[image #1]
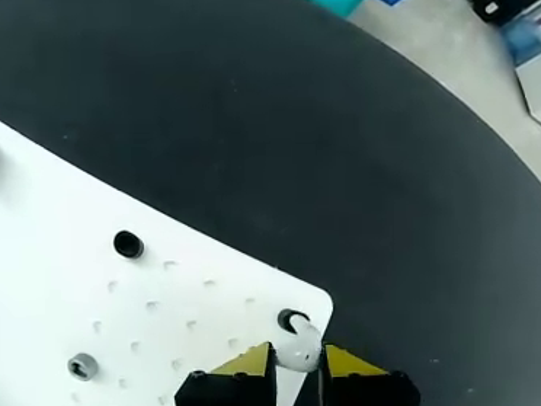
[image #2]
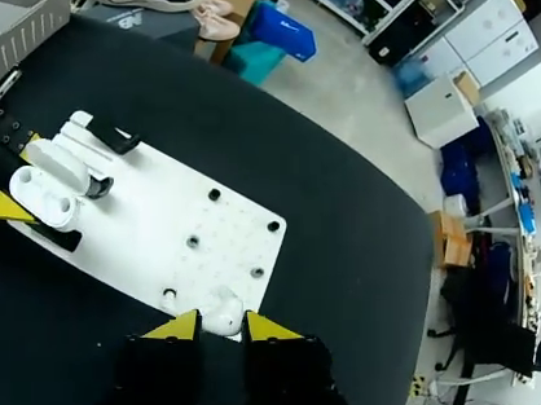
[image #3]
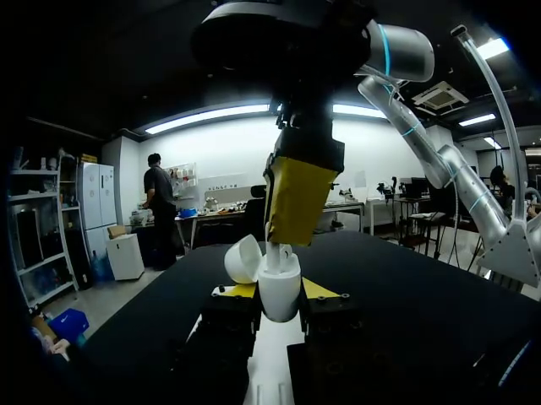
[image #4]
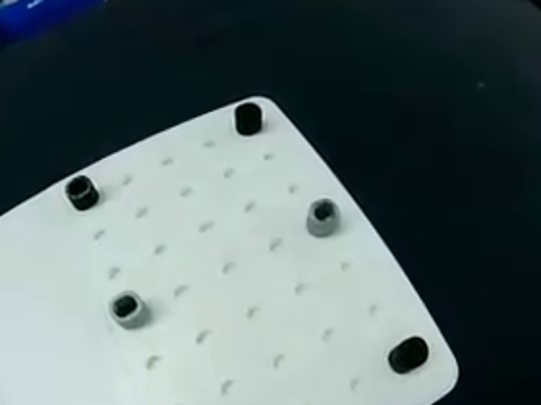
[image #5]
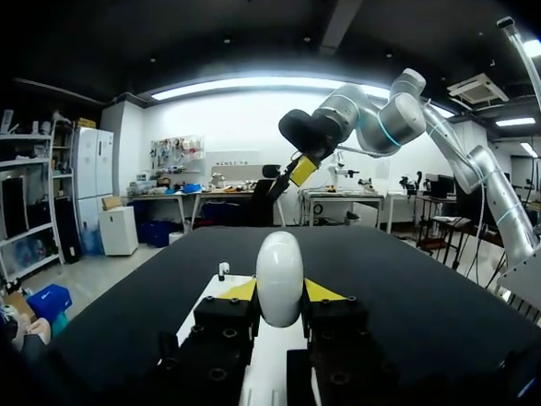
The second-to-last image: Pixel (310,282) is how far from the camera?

I'd say 149 mm.

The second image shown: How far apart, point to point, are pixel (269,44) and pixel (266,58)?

About 108 mm.

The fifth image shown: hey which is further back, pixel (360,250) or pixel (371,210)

Pixel (371,210) lies farther out.

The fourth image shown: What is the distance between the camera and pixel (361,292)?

I'd say 147 mm.

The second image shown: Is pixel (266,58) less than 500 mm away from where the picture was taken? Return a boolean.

false

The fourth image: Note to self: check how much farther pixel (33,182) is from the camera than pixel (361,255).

Around 28 mm deeper.

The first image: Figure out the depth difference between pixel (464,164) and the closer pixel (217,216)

57 mm behind.

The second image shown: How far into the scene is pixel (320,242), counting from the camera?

373 mm.

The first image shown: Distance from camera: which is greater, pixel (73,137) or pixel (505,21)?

It's pixel (505,21).

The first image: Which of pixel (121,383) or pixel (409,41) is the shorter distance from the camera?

Pixel (121,383).

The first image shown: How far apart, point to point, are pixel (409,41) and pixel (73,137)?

The distance is about 1724 mm.

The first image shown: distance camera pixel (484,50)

It's 1673 mm away.

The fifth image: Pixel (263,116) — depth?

Its depth is about 2998 mm.

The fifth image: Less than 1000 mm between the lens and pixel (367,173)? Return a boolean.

false

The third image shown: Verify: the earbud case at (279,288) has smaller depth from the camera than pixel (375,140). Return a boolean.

true

